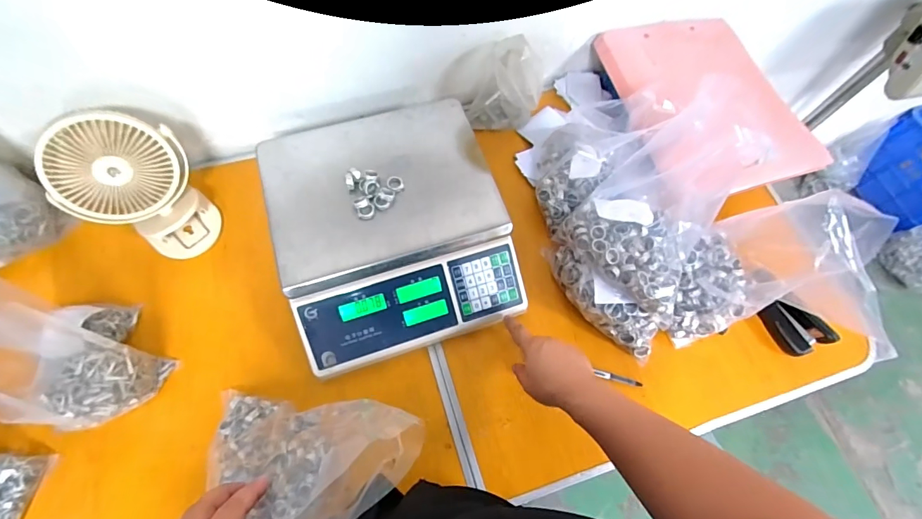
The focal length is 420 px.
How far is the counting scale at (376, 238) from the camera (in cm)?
55.5
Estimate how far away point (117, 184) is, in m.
0.483
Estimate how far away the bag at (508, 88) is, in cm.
65.1
